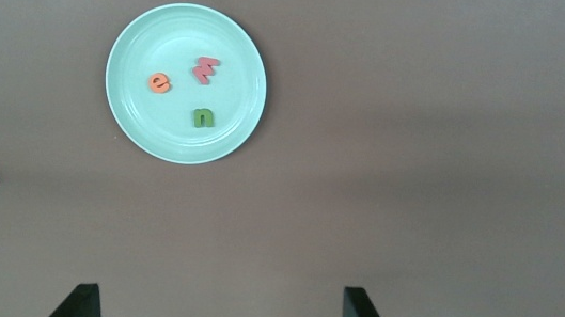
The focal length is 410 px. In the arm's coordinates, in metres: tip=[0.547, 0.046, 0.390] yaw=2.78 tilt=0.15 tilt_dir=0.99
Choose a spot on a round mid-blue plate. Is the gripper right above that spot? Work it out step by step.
Round mid-blue plate: at (187, 116)
Where the gripper would land: (250, 115)
Offset right in the image ≈ -0.083 m
Offset up in the image ≈ -0.004 m
Image right, in the arm's axes = (cos(yaw), sin(yaw)) = (cos(2.78), sin(2.78)) = (-0.935, 0.354)
Image up, in the arm's axes = (-sin(yaw), cos(yaw)) = (-0.354, -0.935)
Move = offset right × image right + offset up × image up = -0.083 × (-0.935, 0.354) + (-0.004) × (-0.354, -0.935) = (0.079, -0.026) m
New position = tip + move = (0.547, 0.046) + (0.079, -0.026) = (0.626, 0.020) m
Distance to move = √(0.079² + (-0.026)²) = 0.083 m
Lined up (within 0.02 m)? 0.083 ≥ 0.02, so no
